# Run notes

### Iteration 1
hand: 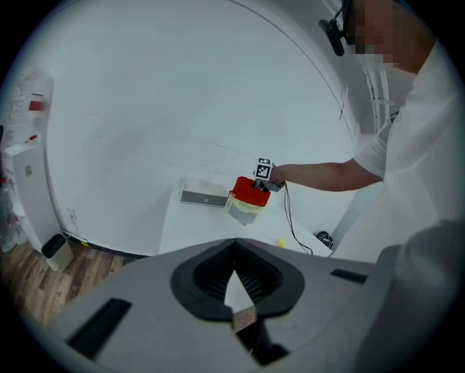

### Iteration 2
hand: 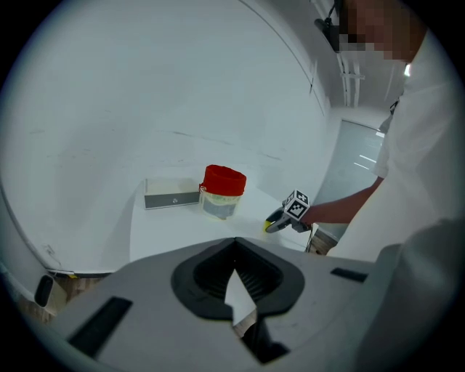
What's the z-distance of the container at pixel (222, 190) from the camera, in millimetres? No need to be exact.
403mm
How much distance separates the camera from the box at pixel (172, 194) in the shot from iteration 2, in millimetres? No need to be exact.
410mm
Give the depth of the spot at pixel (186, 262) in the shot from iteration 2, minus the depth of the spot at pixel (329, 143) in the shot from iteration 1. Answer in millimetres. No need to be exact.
-911mm
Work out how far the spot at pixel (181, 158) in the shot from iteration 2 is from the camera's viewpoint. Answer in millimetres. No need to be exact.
508mm
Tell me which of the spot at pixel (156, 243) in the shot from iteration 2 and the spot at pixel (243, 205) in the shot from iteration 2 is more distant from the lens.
The spot at pixel (243, 205) in the shot from iteration 2
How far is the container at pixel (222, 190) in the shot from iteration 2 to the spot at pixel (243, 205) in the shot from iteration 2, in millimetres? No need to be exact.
253mm
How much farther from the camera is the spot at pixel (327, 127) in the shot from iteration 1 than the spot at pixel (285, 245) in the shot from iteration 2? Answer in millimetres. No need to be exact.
483mm
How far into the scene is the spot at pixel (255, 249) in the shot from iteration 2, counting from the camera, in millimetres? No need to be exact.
83mm
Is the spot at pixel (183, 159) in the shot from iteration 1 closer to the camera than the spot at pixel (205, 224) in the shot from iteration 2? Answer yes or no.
No
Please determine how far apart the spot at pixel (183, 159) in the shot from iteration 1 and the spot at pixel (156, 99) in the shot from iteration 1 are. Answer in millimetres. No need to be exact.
335mm
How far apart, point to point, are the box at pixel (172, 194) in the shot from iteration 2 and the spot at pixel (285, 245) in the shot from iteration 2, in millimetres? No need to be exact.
500mm
